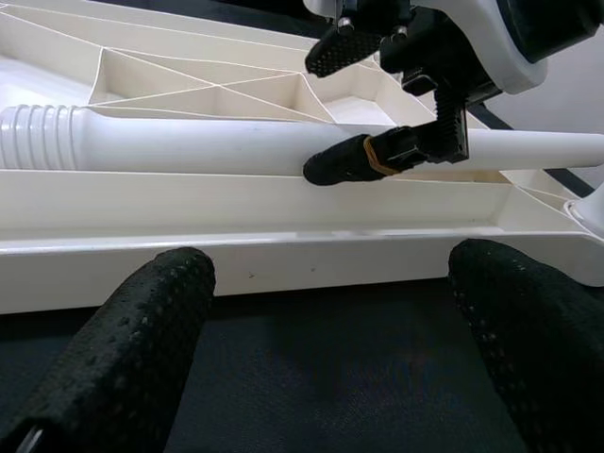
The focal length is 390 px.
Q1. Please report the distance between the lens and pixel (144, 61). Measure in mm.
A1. 278 millimetres

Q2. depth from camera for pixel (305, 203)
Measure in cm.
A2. 20.6 centimetres

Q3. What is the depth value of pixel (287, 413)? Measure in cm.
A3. 14.8 centimetres

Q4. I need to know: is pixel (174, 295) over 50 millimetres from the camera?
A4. yep

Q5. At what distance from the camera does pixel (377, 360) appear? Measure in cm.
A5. 17.8 centimetres

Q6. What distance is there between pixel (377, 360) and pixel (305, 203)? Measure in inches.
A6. 3.4 inches

